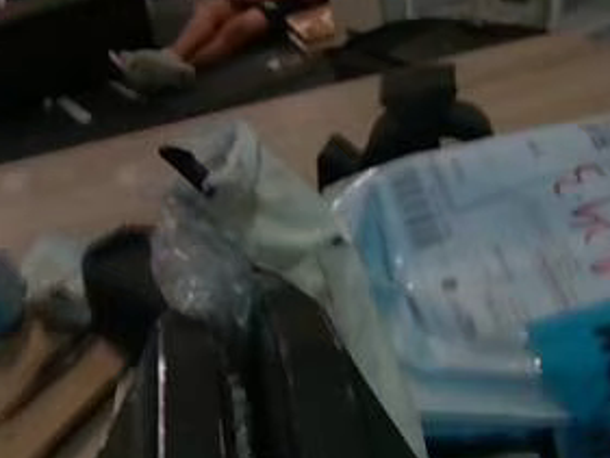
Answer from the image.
1. What depth does the camera see point [68, 328] at?
Options: 71mm | 128mm | 417mm | 231mm
417mm
2. Checking: how far is point [509, 66] from my camera right now?
Options: 1497mm | 684mm
684mm
3. what is distance of point [376, 363] to the camera
Options: 118mm | 31mm | 61mm | 230mm
118mm
4. What's the as-the-crow-flies distance from point [341, 426] to point [376, 363]?
Options: 85mm | 40mm | 19mm
40mm
5. between point [467, 120] and point [545, 98] which is further from camera
Options: point [545, 98] | point [467, 120]
point [545, 98]
6. Estimate the true distance between point [148, 389] and point [545, 98].
Options: 574mm | 315mm
574mm
